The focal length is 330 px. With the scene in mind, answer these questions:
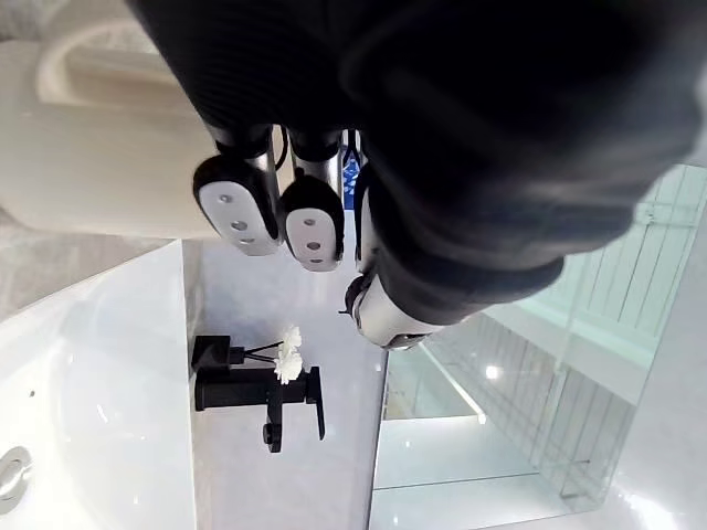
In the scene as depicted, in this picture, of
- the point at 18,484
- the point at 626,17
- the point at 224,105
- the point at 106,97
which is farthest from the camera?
the point at 18,484

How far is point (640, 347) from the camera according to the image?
3.462 ft

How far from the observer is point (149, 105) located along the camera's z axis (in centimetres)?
12.7

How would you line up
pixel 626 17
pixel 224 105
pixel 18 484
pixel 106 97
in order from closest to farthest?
pixel 626 17
pixel 224 105
pixel 106 97
pixel 18 484

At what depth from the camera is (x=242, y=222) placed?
0.341 ft

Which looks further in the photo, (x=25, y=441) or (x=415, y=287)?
(x=25, y=441)

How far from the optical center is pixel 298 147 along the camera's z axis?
9.1cm

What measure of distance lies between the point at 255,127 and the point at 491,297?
0.214 ft

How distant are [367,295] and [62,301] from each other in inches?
11.76

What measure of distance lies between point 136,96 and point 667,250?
1374 millimetres

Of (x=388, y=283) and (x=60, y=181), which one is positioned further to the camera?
(x=60, y=181)

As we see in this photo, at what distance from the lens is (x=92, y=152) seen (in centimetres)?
12.9

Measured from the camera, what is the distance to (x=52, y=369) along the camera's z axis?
0.281 metres

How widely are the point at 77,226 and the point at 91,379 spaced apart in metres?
0.232

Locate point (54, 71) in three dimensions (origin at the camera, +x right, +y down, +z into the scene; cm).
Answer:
(-11.3, -7.5, 12.1)

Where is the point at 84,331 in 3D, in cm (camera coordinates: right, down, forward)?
(-24.7, 5.0, 29.7)

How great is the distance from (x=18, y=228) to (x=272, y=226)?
12.8cm

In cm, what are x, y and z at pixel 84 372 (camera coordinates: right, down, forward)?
(-25.1, 8.8, 30.1)

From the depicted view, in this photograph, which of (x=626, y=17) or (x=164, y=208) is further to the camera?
(x=164, y=208)

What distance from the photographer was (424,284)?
7.1 cm

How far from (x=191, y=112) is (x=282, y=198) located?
6.5 cm

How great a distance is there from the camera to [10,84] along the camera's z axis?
0.123 m

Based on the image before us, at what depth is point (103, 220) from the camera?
0.145 m
